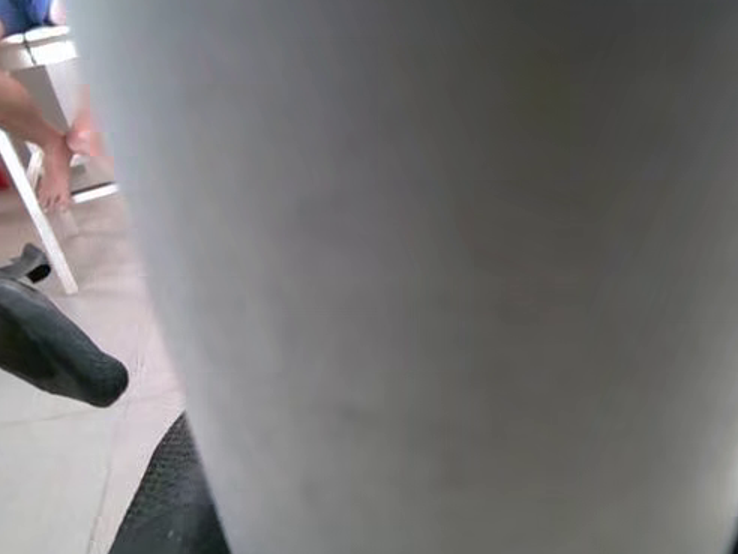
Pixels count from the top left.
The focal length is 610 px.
Q1. The spot at pixel 200,526 closer than the spot at pixel 90,380? Write 1 for yes and 0 for no.
A1. 1

Q2. How far back from the lens is the spot at pixel 525,114?
A2. 4 centimetres

Q3. What's the distance to the spot at pixel 129,38 from the camera position?
A3. 5 centimetres

Q4. How far away does the spot at pixel 696,141 sit from the point where this was shot?
A4. 4 centimetres

Q5. What's the depth of the spot at pixel 386,350 in this frame?
A5. 5 centimetres

Q6. If you stretched a string from the spot at pixel 525,114 straight to the spot at pixel 231,329, how long would it be?
A6. 3 centimetres

